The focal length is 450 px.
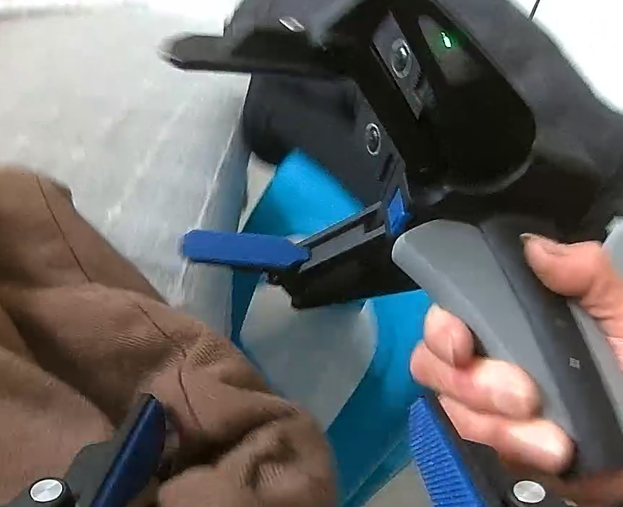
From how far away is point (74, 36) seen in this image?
0.71 meters

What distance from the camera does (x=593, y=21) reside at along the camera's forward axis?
0.79m

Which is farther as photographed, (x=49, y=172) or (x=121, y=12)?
(x=121, y=12)

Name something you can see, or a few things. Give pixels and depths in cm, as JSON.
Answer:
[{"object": "grey bed", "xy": [87, 106], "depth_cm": 51.1}, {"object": "black quilted jacket", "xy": [593, 127], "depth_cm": 31.7}]

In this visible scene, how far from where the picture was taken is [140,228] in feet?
1.22

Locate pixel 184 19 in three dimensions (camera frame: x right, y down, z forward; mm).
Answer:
(-286, -553, 913)

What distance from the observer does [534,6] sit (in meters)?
1.03

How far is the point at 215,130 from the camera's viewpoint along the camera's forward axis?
0.53m

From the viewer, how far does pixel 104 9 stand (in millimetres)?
900

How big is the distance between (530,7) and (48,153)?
127.5cm

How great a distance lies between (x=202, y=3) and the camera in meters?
1.08

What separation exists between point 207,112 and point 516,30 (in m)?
0.39

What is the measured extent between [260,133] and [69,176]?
0.732 feet

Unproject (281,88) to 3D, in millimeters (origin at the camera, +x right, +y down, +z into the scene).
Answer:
(-30, -175, 448)

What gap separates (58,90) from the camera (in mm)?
529

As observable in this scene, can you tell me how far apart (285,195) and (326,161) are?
0.07 metres

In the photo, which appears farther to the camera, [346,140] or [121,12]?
[121,12]
